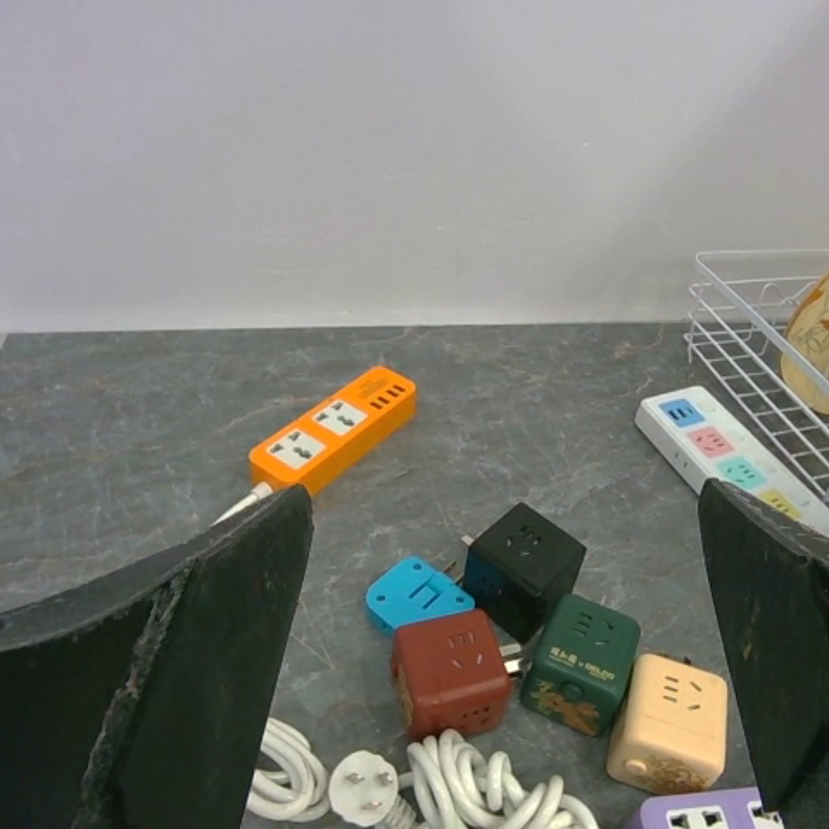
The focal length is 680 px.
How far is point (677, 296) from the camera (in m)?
0.834
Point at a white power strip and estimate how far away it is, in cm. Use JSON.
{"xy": [700, 439], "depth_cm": 61.4}
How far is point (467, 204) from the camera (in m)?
0.687
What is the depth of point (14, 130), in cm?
54.5
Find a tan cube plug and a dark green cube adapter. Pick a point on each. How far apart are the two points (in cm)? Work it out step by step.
Tan cube plug: at (669, 729), depth: about 37.4 cm
Dark green cube adapter: at (581, 664), depth: about 39.7 cm
Offset across the image: about 5.5 cm
Depth offset = 39.7 - 37.4 = 2.3 cm
Total distance = sqrt(offset across the image^2 + depth offset^2) = sqrt(5.5^2 + 2.3^2) = 6.0 cm
